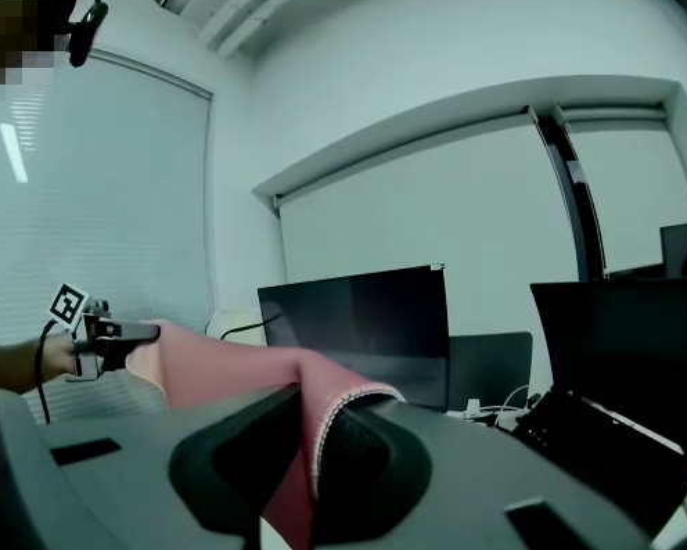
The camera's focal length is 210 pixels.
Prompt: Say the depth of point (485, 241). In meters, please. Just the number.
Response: 0.715

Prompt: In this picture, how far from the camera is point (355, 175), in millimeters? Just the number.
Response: 945

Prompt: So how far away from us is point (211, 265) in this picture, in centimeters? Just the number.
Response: 80.2

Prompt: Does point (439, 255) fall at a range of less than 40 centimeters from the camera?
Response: no

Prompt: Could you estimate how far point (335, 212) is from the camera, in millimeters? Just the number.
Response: 996

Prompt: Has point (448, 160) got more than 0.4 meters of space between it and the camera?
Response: yes

